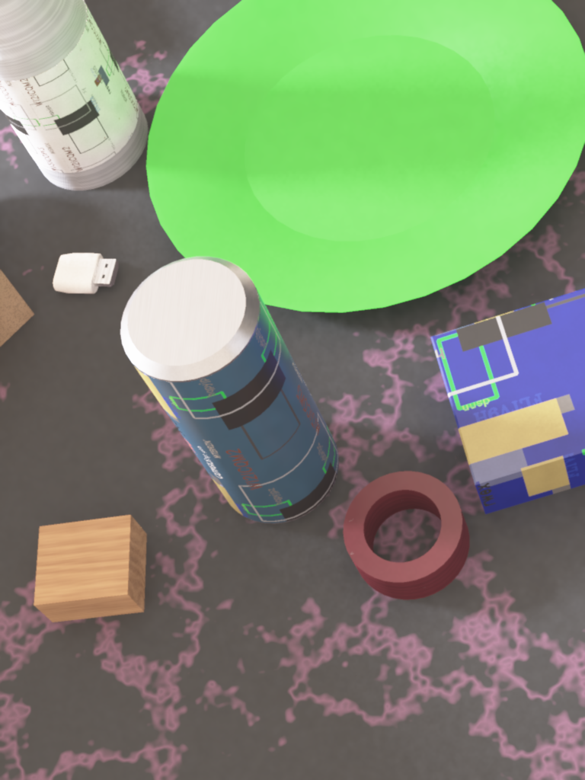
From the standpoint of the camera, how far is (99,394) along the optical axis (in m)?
0.718

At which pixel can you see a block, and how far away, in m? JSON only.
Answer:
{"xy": [91, 569], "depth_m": 0.651}

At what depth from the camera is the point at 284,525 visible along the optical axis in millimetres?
661

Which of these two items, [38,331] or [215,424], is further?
[38,331]

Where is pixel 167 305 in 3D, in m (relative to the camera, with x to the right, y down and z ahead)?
(-0.045, -0.031, 0.564)

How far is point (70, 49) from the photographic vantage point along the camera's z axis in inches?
27.87

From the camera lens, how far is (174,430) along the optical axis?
69.8 cm

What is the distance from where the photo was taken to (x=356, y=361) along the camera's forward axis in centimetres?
69.1

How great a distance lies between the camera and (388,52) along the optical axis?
2.520 feet

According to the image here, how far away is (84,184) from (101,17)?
0.115 metres

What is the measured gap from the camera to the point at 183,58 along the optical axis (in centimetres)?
78.4

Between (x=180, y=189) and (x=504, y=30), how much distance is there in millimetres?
173

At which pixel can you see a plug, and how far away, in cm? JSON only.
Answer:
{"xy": [84, 273], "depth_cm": 74.4}

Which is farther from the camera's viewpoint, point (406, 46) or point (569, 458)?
point (406, 46)

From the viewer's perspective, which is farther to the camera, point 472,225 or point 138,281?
point 138,281

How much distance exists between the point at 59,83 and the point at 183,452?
18.1cm

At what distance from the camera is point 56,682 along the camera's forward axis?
652mm

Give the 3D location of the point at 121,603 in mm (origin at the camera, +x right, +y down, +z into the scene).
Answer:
(-72, 90, 650)

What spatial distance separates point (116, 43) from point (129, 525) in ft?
0.970
